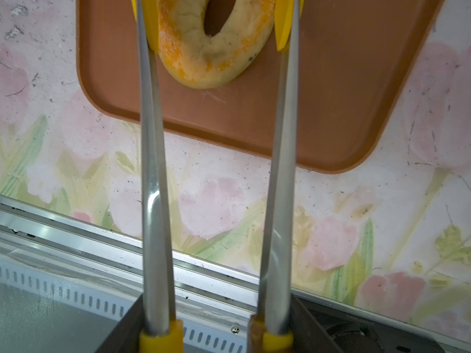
the tray at (361,39) sideways correction: 0.11 m to the right.
estimated depth of the bagel at (202,60): 0.15 m.
wrist-cam gripper alignment to the bagel at (202,60): 0.01 m to the left and 0.09 m up.
Wrist camera up/down from the tool axis toward the tray at (361,39): Up.
